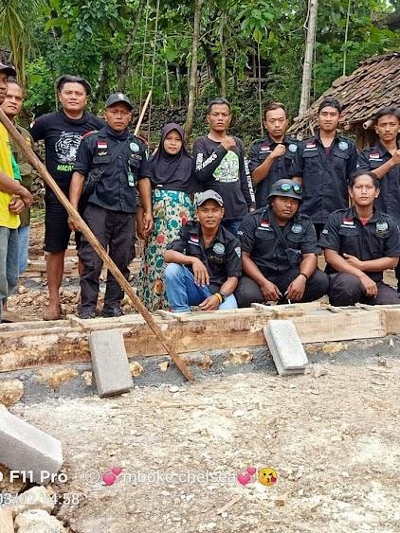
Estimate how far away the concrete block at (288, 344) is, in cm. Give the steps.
Opposite edges: (275, 319), (295, 374)
Actual size ~ 37.8 cm
Size in pixels = sqrt((295 - 275)**2 + (374 - 319)**2) = 59 px
Focal length ~ 630 px
Depth = focal length * actual size / size in pixels = 630 * 37.8 / 59 = 403.6 cm
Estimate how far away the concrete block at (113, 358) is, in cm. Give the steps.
Opposite edges: (102, 330), (116, 395)
Actual size ~ 38.4 cm
Size in pixels = sqrt((116 - 102)**2 + (395 - 330)**2) = 66 px
Depth = focal length * actual size / size in pixels = 630 * 38.4 / 66 = 366.5 cm
